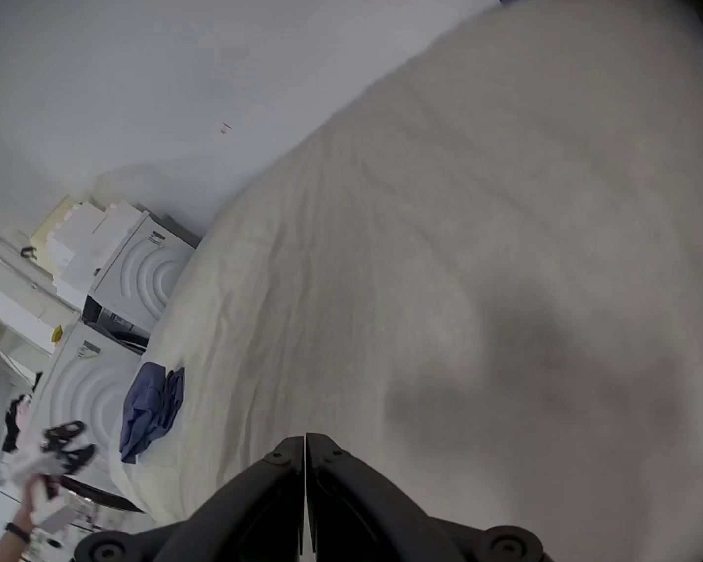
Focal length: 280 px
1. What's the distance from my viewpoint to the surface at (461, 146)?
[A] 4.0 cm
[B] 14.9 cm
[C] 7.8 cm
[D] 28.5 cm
[D]
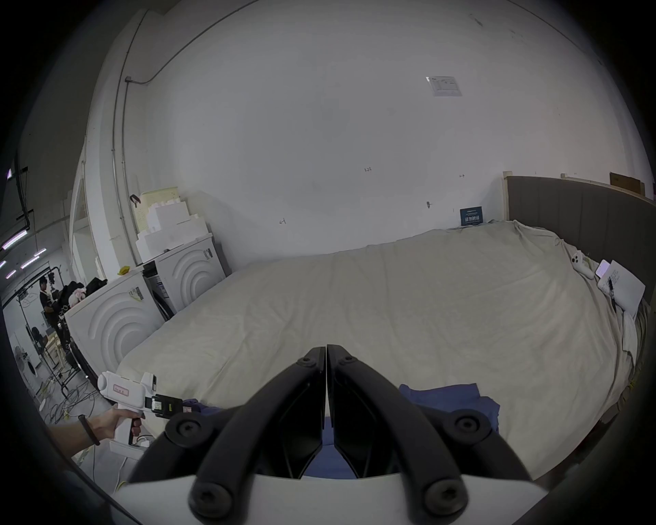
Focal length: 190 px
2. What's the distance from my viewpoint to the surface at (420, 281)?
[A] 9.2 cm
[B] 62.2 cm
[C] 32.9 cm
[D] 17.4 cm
[B]
